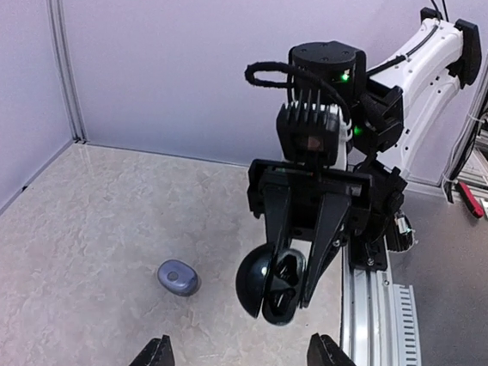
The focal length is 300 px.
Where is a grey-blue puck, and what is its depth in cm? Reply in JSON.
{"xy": [179, 277], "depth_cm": 42.7}
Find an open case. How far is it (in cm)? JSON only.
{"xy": [257, 283], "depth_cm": 16.8}
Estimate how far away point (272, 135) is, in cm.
69.6
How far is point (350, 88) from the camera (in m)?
0.243
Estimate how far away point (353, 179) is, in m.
0.219
